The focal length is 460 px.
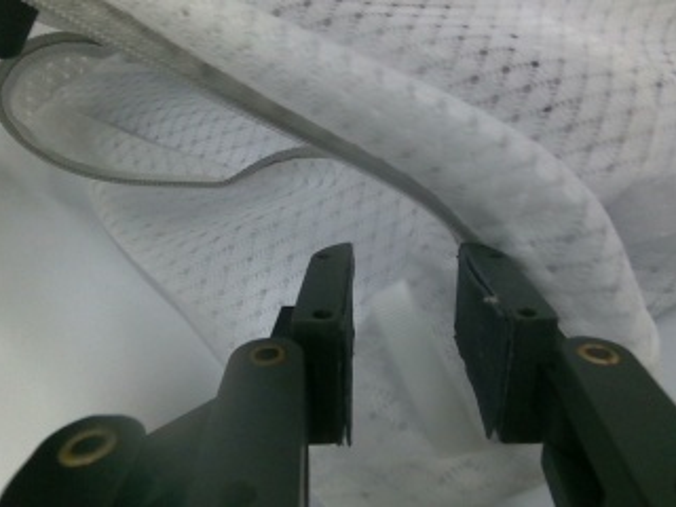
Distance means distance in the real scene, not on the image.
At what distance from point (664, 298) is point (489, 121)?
8.1 centimetres

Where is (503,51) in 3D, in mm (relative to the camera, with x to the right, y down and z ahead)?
(35, -43, 95)

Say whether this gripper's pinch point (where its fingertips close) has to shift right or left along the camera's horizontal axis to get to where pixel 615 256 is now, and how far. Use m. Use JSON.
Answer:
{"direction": "right", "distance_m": 0.039}

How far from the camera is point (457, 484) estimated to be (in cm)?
10.4

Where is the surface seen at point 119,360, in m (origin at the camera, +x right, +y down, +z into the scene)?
(-0.074, 0.036, 0.161)

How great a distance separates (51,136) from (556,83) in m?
0.20

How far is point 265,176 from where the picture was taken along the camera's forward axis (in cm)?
18.1

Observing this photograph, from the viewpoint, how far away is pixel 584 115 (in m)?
0.11

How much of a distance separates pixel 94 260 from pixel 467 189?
0.490ft

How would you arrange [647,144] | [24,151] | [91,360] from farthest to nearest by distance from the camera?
[24,151] → [91,360] → [647,144]

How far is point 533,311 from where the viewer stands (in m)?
0.07

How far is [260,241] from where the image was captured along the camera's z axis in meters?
0.17

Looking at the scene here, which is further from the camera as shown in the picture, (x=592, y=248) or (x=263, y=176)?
(x=263, y=176)

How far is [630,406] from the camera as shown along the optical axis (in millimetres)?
55

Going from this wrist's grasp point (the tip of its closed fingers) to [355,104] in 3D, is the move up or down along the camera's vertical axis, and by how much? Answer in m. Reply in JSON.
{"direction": "up", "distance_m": 0.035}

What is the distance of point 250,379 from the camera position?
0.211 ft

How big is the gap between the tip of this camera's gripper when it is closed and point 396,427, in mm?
39

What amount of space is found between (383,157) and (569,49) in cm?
4.5

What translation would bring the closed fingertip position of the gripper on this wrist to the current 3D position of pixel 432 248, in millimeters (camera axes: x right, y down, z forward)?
(12, -8, 24)

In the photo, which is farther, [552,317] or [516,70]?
[516,70]

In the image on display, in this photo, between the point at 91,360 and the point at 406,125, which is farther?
the point at 91,360

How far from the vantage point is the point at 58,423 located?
15.6cm

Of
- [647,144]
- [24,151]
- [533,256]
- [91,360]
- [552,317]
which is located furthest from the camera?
[24,151]

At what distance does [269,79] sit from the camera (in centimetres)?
10.2

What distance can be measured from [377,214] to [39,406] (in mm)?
131

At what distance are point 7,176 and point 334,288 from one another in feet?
0.62

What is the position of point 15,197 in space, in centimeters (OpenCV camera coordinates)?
(-13.4, -2.3, 19.9)
